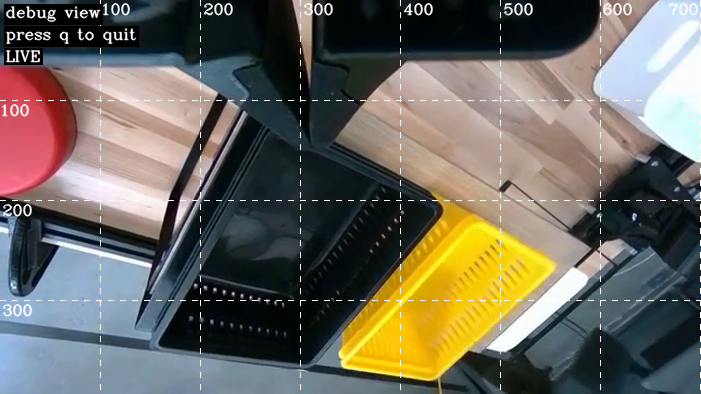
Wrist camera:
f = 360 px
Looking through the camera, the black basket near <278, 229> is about 9.5 in away.
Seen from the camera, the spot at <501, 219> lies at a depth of 13.0 in.
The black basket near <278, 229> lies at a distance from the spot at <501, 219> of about 8.3 in.
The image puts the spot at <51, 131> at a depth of 11.5 in.
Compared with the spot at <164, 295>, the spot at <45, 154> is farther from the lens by 3.4 in.
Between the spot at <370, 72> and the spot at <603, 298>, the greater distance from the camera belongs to the spot at <603, 298>.
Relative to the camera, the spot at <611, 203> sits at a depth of 22.8 in.
